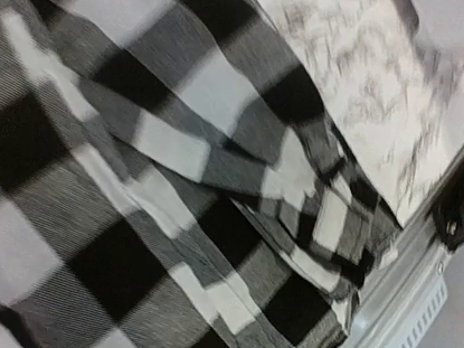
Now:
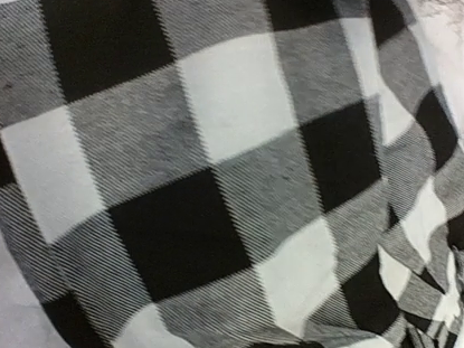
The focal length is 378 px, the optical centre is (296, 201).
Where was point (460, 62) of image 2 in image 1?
out of view
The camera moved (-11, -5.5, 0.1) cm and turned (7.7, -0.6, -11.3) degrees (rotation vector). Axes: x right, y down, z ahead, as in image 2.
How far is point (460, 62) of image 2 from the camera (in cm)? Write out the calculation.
Same point in image 1: out of view, so can't triangulate
Depth by eye ≈ 27.5 cm
